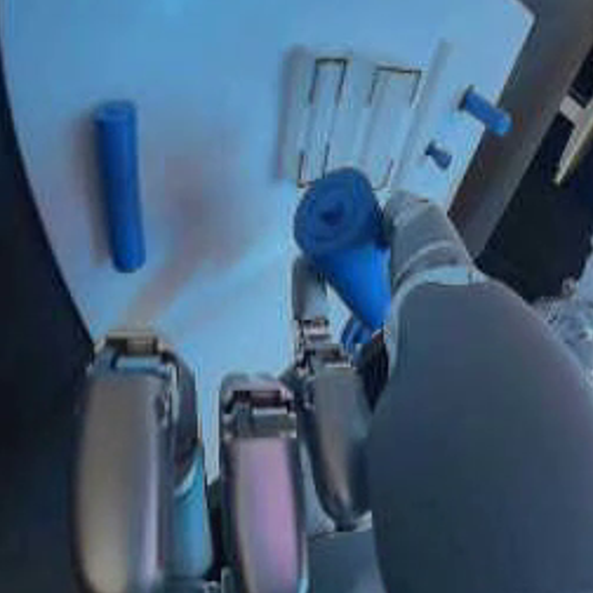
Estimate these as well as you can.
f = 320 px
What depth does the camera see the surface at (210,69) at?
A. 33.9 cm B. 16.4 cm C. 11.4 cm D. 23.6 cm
C. 11.4 cm
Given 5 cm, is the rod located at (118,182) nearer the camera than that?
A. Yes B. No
B. No
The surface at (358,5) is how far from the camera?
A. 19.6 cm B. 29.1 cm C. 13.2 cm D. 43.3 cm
C. 13.2 cm
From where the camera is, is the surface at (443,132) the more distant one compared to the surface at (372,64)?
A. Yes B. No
A. Yes
